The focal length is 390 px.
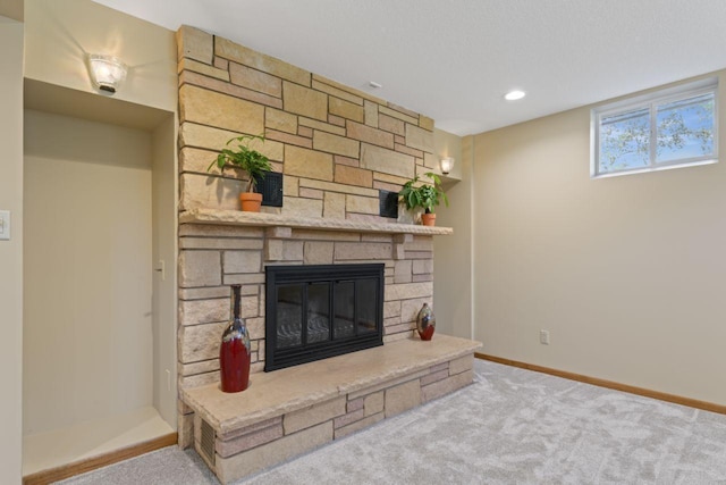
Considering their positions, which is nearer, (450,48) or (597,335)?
(450,48)

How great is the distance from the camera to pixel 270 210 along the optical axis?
2.72m

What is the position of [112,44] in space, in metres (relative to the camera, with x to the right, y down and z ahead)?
(-1.40, -1.10, 2.17)

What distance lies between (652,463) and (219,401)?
2.44 m

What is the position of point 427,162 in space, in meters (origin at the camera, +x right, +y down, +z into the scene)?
(0.65, -0.81, 3.96)

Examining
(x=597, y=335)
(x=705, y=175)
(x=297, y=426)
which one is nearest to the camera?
(x=297, y=426)

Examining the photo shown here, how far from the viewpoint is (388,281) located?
11.6ft

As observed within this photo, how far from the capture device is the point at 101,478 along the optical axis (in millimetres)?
2004

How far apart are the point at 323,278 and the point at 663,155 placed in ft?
9.79

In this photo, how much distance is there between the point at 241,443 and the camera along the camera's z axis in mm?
2010

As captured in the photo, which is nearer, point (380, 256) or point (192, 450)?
point (192, 450)

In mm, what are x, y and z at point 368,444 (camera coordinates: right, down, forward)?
(31, 1231, 2365)

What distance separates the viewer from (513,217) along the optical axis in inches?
163

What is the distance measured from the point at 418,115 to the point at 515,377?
269cm

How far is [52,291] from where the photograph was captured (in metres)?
2.41

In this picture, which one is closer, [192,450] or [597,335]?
[192,450]

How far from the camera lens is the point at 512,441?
2.41 metres

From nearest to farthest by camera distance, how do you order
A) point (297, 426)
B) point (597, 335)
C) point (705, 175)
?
point (297, 426)
point (705, 175)
point (597, 335)

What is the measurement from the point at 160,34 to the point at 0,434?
2.23m

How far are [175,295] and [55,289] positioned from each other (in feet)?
2.52

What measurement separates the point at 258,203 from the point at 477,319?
3.01 meters

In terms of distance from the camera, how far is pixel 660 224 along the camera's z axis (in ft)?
10.3

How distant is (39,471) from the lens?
76.6 inches
